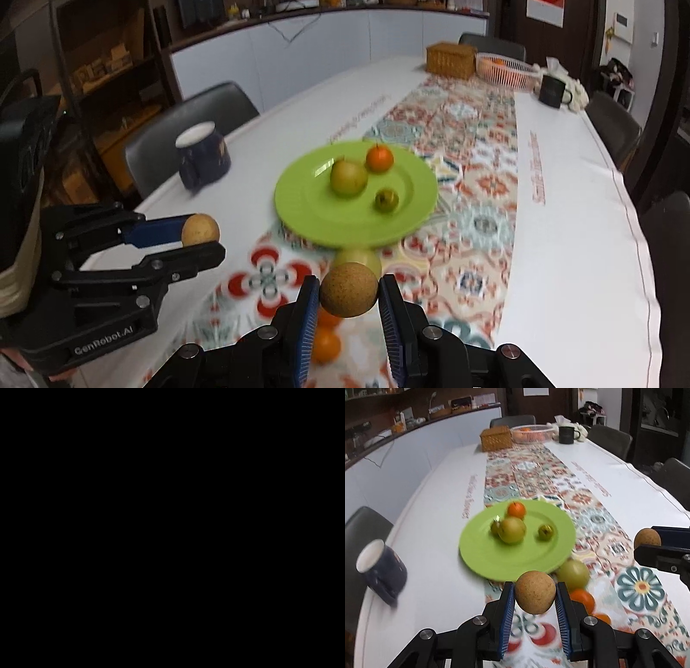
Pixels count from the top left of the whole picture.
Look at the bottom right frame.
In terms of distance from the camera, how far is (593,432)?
0.91 m

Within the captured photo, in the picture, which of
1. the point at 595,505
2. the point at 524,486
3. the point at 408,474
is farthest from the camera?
the point at 408,474

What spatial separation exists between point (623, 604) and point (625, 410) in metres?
2.03

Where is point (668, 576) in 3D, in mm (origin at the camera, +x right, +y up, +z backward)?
(271, -83, -231)

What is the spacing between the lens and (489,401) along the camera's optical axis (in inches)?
67.30

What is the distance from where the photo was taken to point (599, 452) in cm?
75.5

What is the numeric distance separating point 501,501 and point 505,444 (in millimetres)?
545

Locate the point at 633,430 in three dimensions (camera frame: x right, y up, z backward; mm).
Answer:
(1238, 1122, -1489)

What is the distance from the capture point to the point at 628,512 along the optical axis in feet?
1.25

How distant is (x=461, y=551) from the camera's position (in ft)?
1.03

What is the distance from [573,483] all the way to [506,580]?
0.38 metres

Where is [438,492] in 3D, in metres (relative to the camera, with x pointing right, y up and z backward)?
(-0.272, 0.124, -0.575)

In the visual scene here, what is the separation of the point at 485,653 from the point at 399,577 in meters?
0.30

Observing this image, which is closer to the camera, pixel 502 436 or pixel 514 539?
pixel 514 539

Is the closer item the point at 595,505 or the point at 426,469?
the point at 595,505

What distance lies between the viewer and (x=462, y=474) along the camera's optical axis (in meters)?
0.67

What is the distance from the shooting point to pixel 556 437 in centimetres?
93.8

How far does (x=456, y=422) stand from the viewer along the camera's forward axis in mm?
1625

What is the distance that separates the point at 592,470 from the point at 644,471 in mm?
1748

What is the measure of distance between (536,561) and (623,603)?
0.16 meters

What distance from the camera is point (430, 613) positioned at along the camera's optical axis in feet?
0.81

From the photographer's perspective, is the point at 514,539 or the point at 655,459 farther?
the point at 655,459

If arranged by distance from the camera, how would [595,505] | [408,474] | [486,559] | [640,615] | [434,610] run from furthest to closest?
1. [408,474]
2. [595,505]
3. [486,559]
4. [434,610]
5. [640,615]
